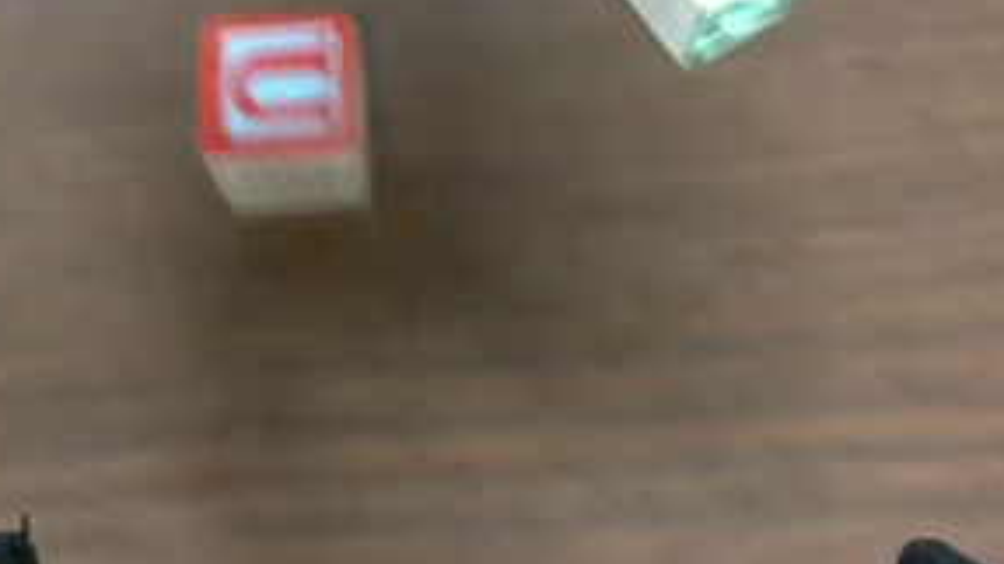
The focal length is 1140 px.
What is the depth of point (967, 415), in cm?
23.3
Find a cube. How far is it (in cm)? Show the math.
Pixel: (281, 61)
Endpoints: (285, 15), (285, 211)
Size in the image = 211 - 15 = 196 px
True size ≈ 4.2 cm
Distance from the camera = focal length * true size / size in the image = 1140 * 4.2 / 196 = 24.4 cm
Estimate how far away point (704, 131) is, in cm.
25.4
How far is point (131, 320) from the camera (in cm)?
23.8
